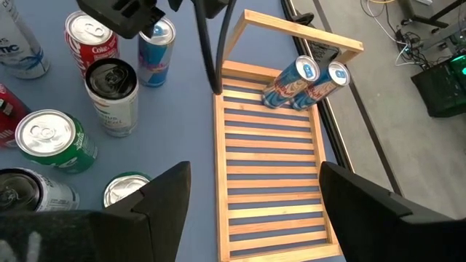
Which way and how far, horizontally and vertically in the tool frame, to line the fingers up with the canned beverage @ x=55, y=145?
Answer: left: 20.9 cm and down: 4.7 cm
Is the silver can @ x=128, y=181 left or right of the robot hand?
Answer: left
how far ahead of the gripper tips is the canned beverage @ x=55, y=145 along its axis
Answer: 13.8 cm
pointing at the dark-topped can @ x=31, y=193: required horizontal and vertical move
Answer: left: 19.7 cm and down: 7.0 cm
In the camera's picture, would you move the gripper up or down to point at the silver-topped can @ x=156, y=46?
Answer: up
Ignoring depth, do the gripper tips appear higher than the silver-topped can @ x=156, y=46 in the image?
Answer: no
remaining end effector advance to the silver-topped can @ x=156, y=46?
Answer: 26.3 cm
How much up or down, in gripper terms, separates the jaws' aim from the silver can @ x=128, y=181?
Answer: down: 9.3 cm
